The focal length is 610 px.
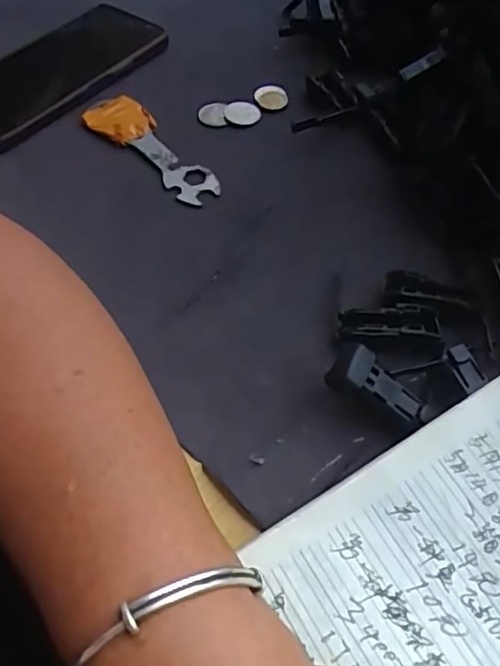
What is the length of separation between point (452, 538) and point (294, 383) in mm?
95

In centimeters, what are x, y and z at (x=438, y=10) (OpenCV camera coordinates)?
(10.9, -18.7, 34.5)

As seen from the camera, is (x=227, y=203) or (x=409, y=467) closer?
(x=409, y=467)

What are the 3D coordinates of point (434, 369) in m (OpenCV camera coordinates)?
(0.086, 0.017, 0.287)

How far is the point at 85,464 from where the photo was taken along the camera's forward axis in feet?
0.682

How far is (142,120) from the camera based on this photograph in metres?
0.397

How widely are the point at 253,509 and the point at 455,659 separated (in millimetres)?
88

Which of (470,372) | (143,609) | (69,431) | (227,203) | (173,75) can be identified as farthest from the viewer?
(173,75)

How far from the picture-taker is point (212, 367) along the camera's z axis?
0.297 m

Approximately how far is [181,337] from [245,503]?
9.2 centimetres

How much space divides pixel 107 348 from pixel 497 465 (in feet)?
0.536

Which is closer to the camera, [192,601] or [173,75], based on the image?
[192,601]

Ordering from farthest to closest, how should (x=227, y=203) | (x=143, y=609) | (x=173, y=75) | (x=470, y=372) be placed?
(x=173, y=75), (x=227, y=203), (x=470, y=372), (x=143, y=609)

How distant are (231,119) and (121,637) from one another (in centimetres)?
32.1

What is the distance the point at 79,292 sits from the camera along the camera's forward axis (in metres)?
0.259

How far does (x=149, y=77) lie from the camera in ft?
1.436

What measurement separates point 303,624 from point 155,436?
0.285ft

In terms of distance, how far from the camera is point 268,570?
0.238 metres

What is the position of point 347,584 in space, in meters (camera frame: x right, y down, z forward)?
(0.036, 0.094, 0.234)

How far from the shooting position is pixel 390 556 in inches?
9.42

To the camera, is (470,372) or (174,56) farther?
(174,56)

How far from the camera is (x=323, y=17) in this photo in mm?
430

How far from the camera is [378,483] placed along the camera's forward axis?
250 mm
